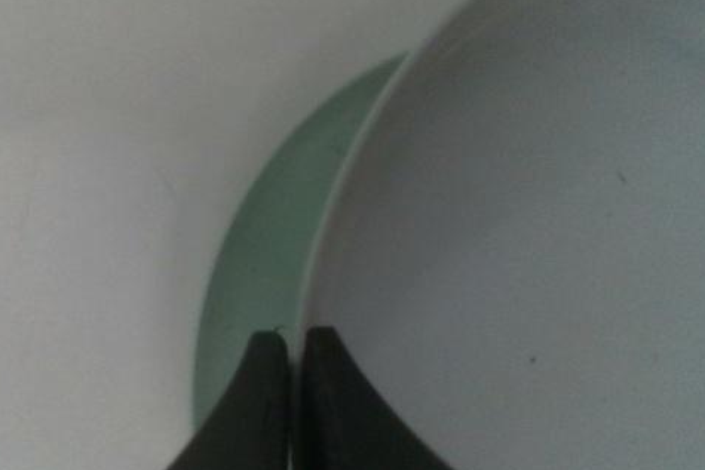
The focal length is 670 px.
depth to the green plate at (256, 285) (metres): 0.187
